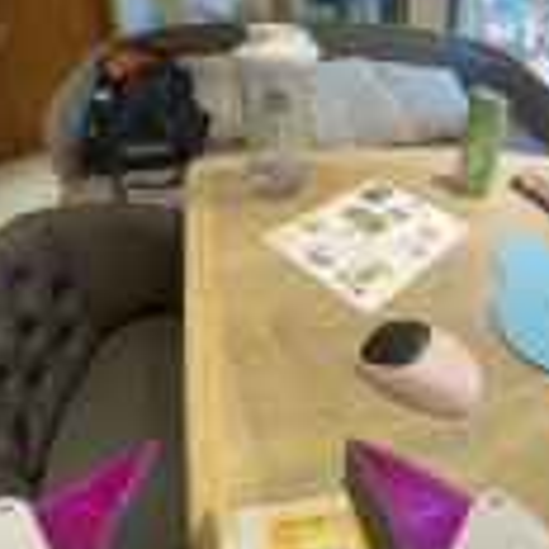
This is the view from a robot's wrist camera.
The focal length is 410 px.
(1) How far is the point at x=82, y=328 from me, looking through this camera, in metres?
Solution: about 0.658 m
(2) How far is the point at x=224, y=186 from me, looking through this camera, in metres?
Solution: about 0.555 m
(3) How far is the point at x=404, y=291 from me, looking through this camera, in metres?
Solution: about 0.395 m
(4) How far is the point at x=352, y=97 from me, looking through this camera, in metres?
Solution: about 1.225 m
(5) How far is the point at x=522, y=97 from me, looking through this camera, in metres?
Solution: about 1.337 m
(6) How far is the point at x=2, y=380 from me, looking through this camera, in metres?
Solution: about 0.482 m
